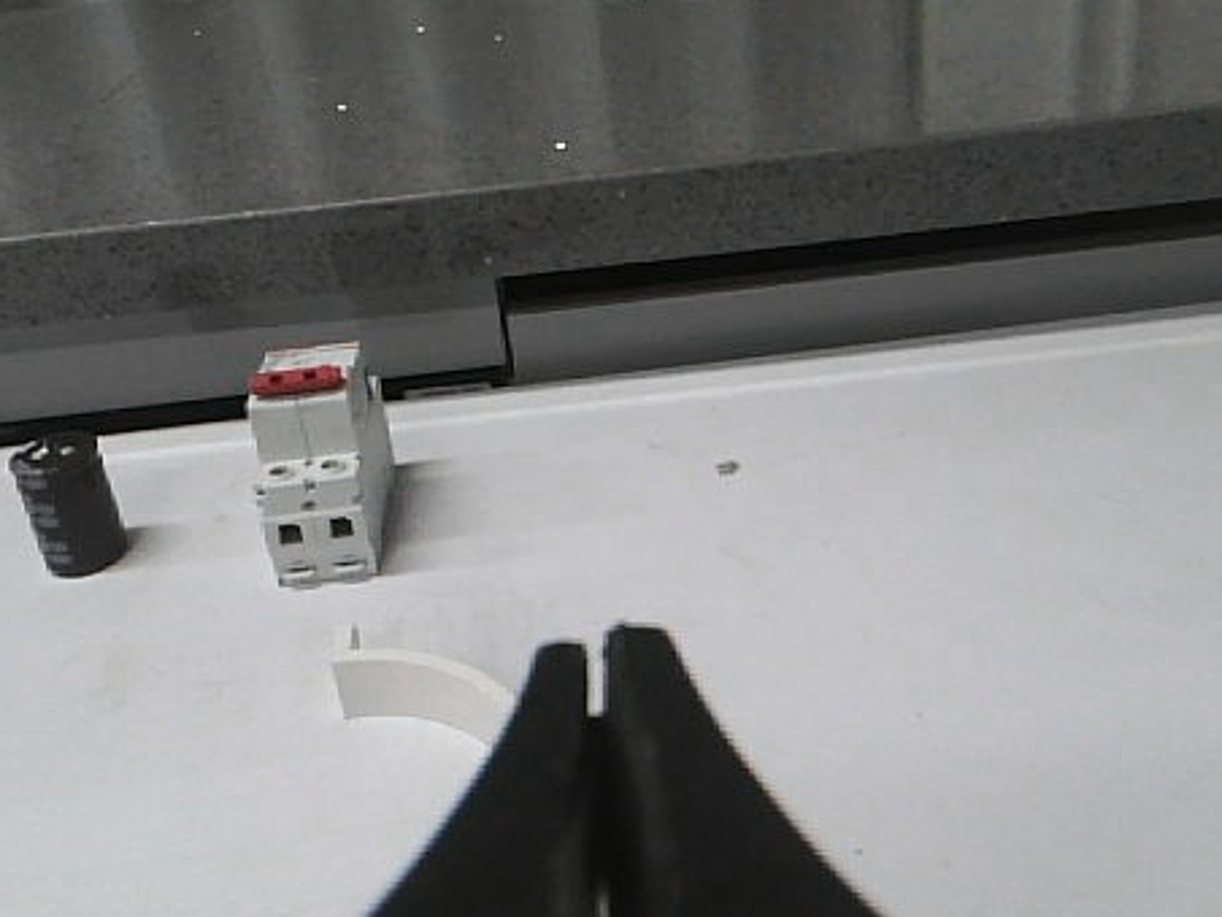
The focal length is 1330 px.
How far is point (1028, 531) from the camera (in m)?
0.45
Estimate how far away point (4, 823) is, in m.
0.38
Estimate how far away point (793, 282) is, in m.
0.58
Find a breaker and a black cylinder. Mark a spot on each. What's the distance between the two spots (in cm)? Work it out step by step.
Breaker: pixel (317, 412), depth ≈ 45.6 cm
Black cylinder: pixel (58, 472), depth ≈ 47.5 cm
Offset in the image plane ≈ 9.8 cm
Depth offset = 47.5 - 45.6 = 1.9 cm
Distance = √(offset in the image plane² + depth offset²) = √(9.8² + 1.9²) = 10.0 cm
